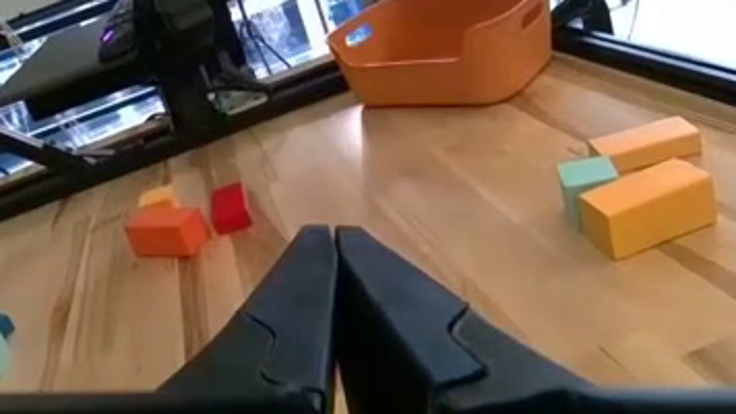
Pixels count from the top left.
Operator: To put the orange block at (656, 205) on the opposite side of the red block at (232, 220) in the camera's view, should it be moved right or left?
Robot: left
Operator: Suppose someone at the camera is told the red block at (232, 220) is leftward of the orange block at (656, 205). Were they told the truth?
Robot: yes
